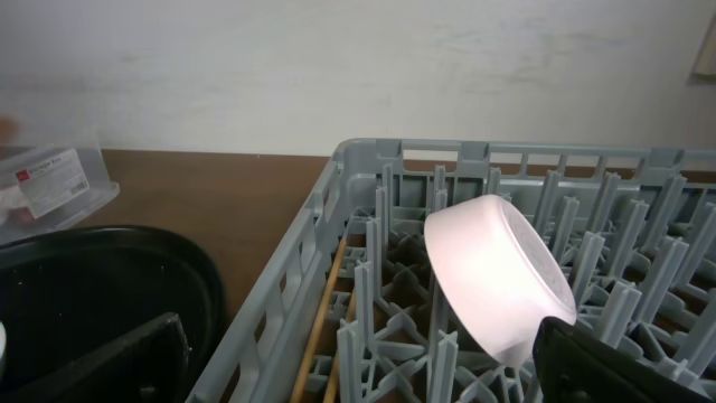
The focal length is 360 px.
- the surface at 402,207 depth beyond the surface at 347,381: 231mm
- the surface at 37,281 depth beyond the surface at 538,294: 174mm
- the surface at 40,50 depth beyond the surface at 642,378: 589mm
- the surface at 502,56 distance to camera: 526mm
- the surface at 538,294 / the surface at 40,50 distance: 870mm
